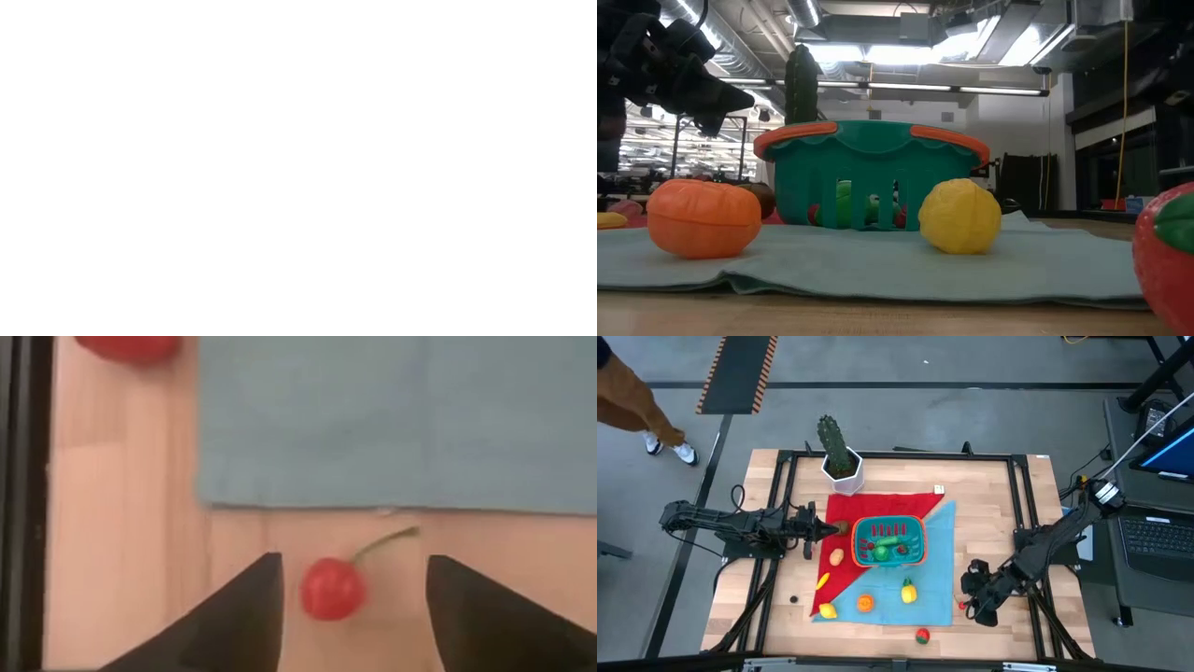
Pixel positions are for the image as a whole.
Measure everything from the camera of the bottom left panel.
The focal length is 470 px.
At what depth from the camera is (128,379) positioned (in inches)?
9.56

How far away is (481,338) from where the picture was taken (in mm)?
191

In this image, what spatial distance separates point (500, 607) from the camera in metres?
0.076

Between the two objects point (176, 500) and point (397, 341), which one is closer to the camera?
point (397, 341)

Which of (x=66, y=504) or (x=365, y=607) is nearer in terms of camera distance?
(x=365, y=607)

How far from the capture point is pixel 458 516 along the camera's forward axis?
0.188m

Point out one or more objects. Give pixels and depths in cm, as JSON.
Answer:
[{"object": "cherry", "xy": [331, 589], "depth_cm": 18.2}]

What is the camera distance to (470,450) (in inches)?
7.39

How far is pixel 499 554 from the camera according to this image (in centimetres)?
18.3

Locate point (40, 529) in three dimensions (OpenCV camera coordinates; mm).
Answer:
(-134, 13, 247)

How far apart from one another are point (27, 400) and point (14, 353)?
0.031 metres

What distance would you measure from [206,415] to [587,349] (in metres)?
0.166

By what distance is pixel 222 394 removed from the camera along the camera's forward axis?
0.731 feet

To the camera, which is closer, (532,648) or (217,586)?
(532,648)

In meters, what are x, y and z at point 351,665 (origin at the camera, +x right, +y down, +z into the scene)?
(0.022, 0.068, 0.195)

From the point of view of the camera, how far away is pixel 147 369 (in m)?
0.240

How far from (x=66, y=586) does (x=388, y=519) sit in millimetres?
166

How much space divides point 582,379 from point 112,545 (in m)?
0.224
